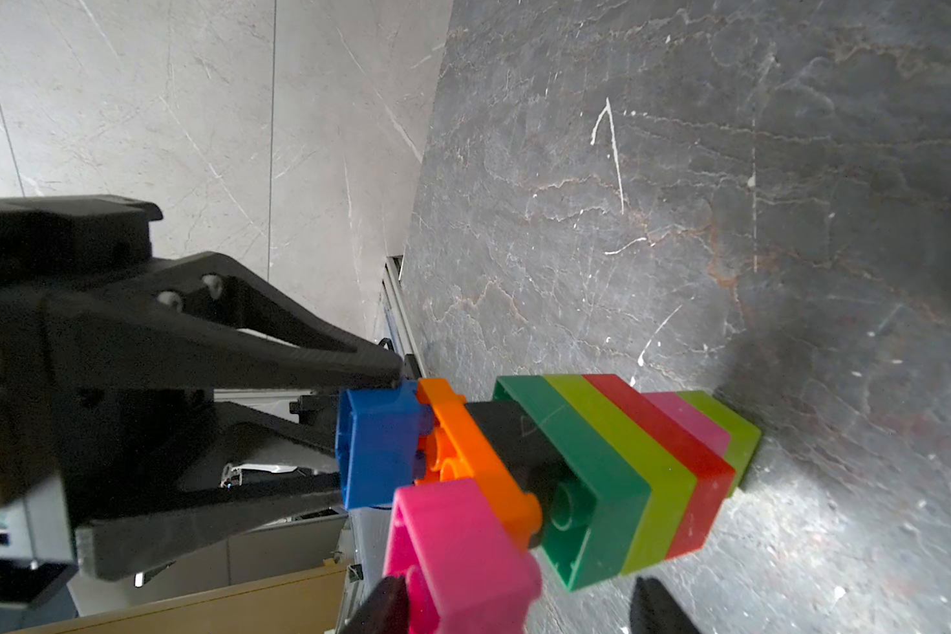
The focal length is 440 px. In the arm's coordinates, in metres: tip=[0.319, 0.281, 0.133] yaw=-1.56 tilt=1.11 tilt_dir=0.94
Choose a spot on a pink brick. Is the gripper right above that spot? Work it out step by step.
Pink brick: pixel (458, 563)
Where the gripper would land: (530, 596)
Error right in the picture ≈ 0.003 m
Error up in the picture ≈ 0.011 m
Picture right, in the arm's axes = (cos(yaw), sin(yaw)) = (cos(-1.56), sin(-1.56)) = (0.011, -1.000)
Picture up, in the arm's axes = (-sin(yaw), cos(yaw)) = (1.000, 0.011)
Move = error right × picture right + error up × picture up = 0.003 × (0.011, -1.000) + 0.011 × (1.000, 0.011) = (0.011, -0.003) m
Goal = tip + move = (0.319, 0.281) + (0.011, -0.003) = (0.330, 0.278) m
Distance to move = √(0.011² + (-0.003)²) = 0.011 m
Lined up (within 0.02 m)? 0.011 < 0.02, so yes
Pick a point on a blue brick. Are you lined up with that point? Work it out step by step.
Blue brick: pixel (377, 442)
Where the gripper would land: (530, 596)
Error right in the picture ≈ -0.051 m
Error up in the picture ≈ 0.028 m
Picture right, in the arm's axes = (cos(yaw), sin(yaw)) = (cos(-1.56), sin(-1.56)) = (0.011, -1.000)
Picture up, in the arm's axes = (-sin(yaw), cos(yaw)) = (1.000, 0.011)
Move = error right × picture right + error up × picture up = -0.051 × (0.011, -1.000) + 0.028 × (1.000, 0.011) = (0.027, 0.051) m
Goal = tip + move = (0.319, 0.281) + (0.027, 0.051) = (0.346, 0.332) m
Distance to move = √(0.027² + 0.051²) = 0.058 m
Lined up (within 0.02 m)? 0.058 ≥ 0.02, so no
